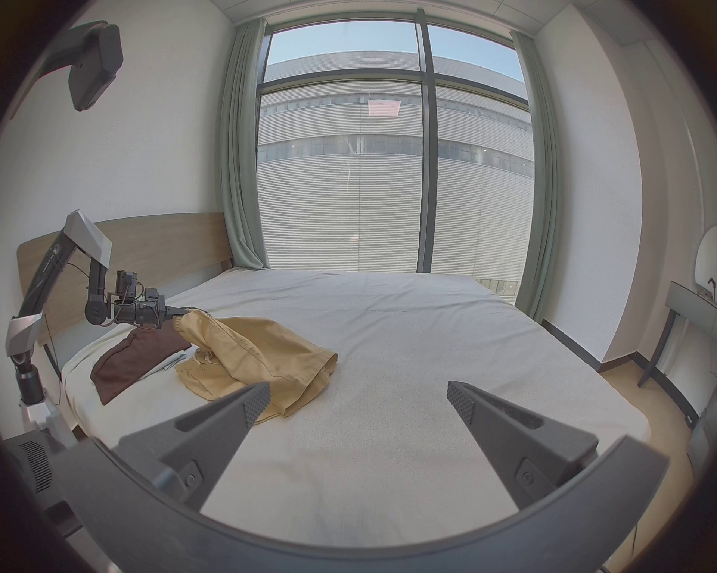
Is it more than 90 cm from the camera to point (284, 134)? Return a boolean. -> true
Work out how far point (389, 444) is from the camera's viewpoint. Use cm. -> 28.4 cm
Tell me the distance between the camera and point (282, 390). Use cm. -> 36.0 cm
What depth would a depth sensor at the camera report for point (315, 121)? Use cm. -> 126.0 cm
